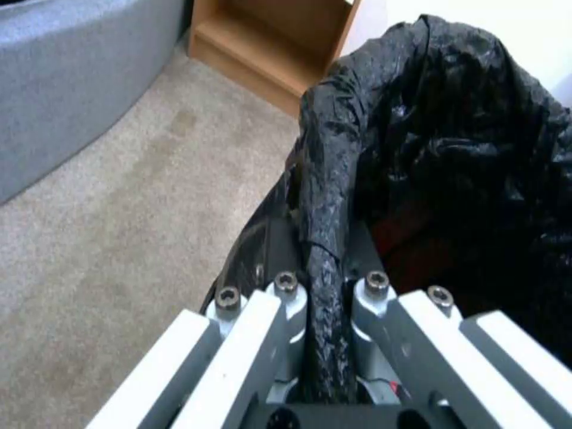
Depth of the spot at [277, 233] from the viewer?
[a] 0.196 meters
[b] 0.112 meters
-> b
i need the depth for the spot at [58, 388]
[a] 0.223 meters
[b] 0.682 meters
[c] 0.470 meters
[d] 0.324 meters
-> d
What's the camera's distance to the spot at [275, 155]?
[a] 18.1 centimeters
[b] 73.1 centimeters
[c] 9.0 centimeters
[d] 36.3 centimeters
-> b
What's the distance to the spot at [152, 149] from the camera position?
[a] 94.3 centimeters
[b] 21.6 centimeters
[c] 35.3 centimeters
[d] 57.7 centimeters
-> d
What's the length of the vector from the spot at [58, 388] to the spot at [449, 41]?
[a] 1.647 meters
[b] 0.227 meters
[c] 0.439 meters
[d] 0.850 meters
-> c
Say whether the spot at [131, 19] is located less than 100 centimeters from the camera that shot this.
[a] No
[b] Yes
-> b
